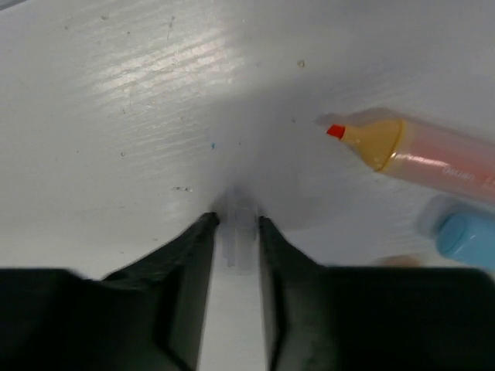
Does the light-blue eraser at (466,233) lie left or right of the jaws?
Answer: right
